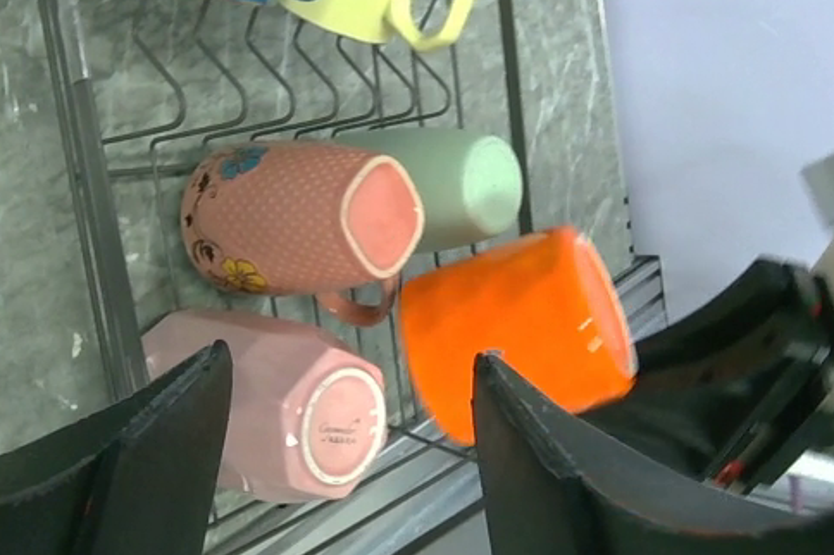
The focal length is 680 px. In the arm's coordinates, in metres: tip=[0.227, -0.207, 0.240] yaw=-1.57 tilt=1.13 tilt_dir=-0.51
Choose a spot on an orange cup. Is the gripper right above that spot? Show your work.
Orange cup: at (531, 299)
Where the gripper would land: (11, 329)
Offset right in the image: about 0.150 m
Offset up in the image: about 0.017 m
Image right, in the arm's axes = (cos(yaw), sin(yaw)) = (cos(-1.57), sin(-1.57)) = (0.001, -1.000)
Image up, in the arm's axes = (-sin(yaw), cos(yaw)) = (1.000, 0.001)
Move = offset right * image right + offset up * image up = 0.150 * (0.001, -1.000) + 0.017 * (1.000, 0.001) = (0.017, -0.150) m
Target = tip + move = (0.227, -0.207) + (0.017, -0.150) = (0.244, -0.357) m
Distance to move = sqrt(0.017^2 + (-0.150)^2) = 0.151 m
Lined up (within 0.02 m)? 0.151 >= 0.02, so no
